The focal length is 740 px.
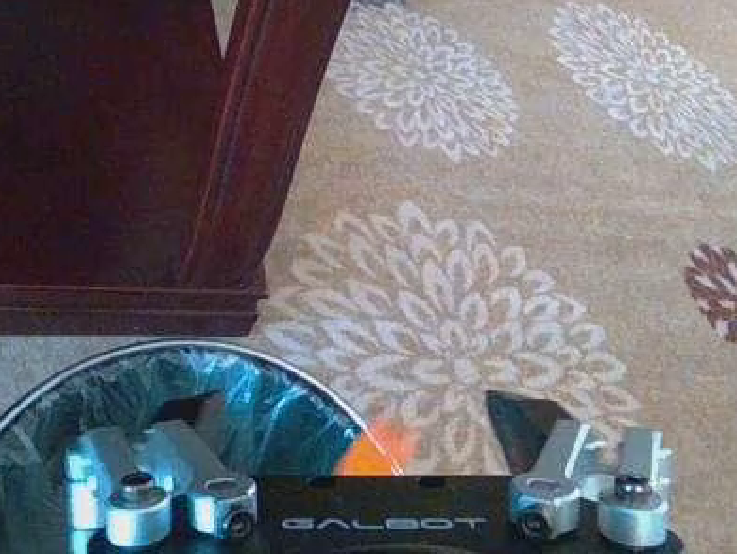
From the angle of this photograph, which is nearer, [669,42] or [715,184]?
[715,184]

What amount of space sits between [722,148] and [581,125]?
1.056ft

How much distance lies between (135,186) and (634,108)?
0.928 meters

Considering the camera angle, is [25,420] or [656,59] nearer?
[25,420]

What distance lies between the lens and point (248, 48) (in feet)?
1.599

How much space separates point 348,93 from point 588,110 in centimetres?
44.6

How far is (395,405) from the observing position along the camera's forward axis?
734 millimetres

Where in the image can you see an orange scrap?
[378, 449]

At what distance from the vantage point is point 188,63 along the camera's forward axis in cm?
78.4

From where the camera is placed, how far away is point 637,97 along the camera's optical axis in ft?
4.289

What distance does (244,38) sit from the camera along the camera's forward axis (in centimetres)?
48.3

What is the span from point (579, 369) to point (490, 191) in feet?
0.859

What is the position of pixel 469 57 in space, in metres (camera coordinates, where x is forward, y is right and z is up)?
(1.161, 0.158, 0.347)

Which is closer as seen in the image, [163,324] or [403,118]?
[163,324]

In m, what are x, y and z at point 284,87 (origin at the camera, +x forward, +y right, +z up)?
(0.519, -0.060, 0.135)

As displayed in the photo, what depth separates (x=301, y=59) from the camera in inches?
19.89

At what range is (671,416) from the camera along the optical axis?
87.6 cm

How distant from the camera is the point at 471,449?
29.12 inches
